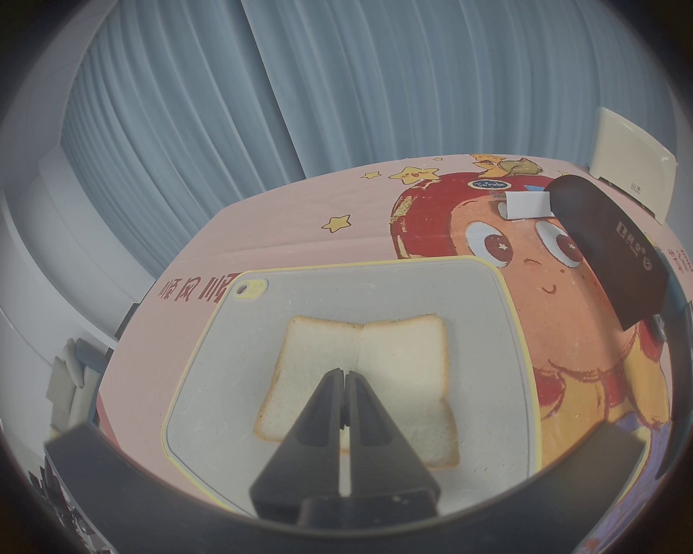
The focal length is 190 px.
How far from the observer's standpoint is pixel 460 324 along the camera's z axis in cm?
10.2

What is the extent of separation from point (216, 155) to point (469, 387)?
51.16 inches

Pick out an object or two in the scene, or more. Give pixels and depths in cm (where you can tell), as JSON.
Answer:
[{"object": "bread slice", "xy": [392, 354], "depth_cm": 9.3}, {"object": "cutting board", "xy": [239, 360], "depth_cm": 12.5}, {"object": "knife", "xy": [607, 239]}, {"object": "toaster", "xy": [631, 163]}]

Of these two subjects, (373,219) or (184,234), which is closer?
(373,219)

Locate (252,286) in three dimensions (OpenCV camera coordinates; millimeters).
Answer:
(-97, 11, 182)

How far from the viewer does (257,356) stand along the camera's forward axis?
125 millimetres

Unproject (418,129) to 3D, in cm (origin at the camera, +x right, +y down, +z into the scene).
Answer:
(30.6, -62.1, 63.5)

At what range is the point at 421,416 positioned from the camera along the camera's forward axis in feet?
0.23

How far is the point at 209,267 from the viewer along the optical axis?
9.86 inches

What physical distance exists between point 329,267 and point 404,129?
32.22 inches

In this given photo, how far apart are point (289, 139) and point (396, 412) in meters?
1.02

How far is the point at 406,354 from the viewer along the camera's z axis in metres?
0.09

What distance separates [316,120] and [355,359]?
3.081 ft

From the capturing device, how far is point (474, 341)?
0.304ft

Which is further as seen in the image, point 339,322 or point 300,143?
point 300,143

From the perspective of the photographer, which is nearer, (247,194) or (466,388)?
(466,388)

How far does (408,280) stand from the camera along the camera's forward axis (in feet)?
0.44

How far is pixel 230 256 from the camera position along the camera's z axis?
24.9cm
